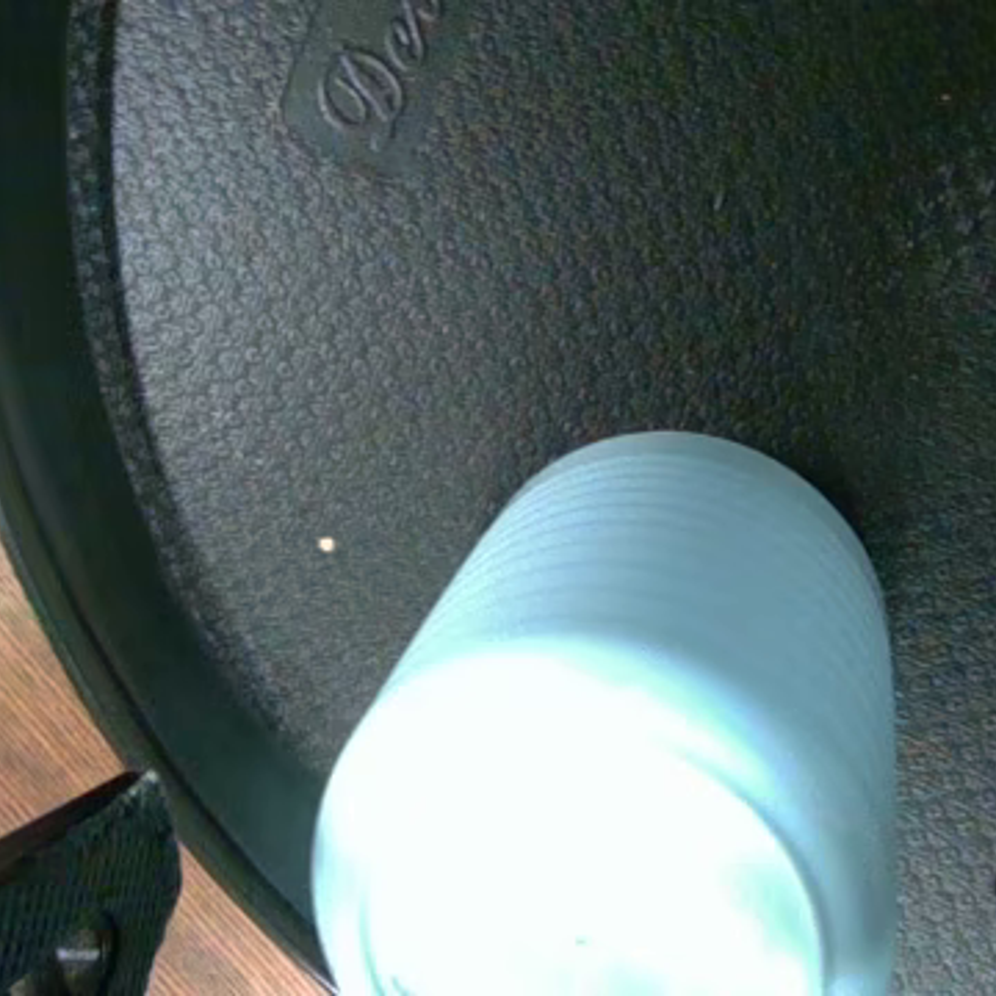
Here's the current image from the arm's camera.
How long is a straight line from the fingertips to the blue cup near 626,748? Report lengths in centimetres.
2.2 centimetres

